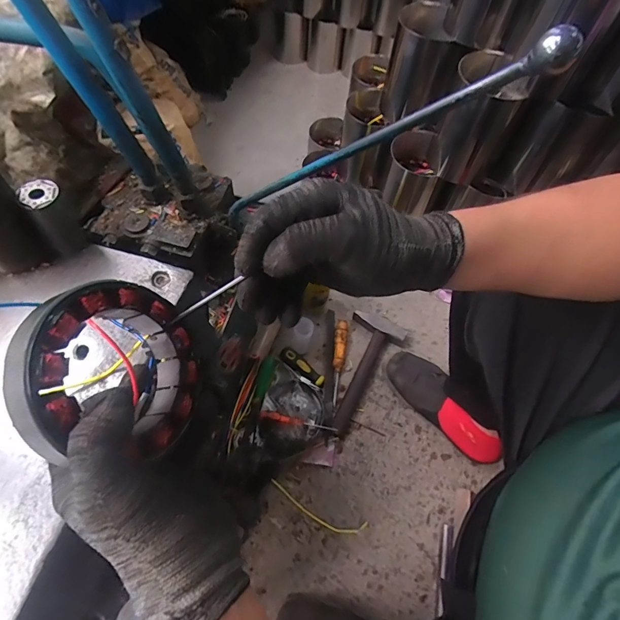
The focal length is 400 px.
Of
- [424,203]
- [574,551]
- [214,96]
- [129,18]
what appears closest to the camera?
[574,551]

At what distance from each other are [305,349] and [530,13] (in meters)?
0.725

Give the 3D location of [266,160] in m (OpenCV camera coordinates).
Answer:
(-0.125, -0.426, 1.150)

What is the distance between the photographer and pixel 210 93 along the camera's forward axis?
1.240 metres

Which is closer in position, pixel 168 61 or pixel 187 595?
pixel 187 595

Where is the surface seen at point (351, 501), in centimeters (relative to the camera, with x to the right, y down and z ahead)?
(7.5, 35.0, 73.9)

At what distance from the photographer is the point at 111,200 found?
0.606 m

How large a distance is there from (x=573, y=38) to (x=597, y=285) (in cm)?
18.4

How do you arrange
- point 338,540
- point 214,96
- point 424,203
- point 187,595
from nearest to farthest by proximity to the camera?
point 187,595 < point 338,540 < point 424,203 < point 214,96

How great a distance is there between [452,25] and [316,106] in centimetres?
72.5

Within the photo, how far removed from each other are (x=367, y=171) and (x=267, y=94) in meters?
0.596

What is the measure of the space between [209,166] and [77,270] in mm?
818

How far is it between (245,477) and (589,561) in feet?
1.746

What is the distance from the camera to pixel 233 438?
0.764m

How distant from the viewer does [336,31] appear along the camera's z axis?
125.7 cm

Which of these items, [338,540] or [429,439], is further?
[429,439]

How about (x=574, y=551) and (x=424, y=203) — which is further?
(x=424, y=203)

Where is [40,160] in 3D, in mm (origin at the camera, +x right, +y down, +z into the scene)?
(-362, -201, 544)

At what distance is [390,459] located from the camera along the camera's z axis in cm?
77.7

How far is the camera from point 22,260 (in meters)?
0.420

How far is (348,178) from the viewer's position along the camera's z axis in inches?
36.27

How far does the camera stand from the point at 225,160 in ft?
3.817
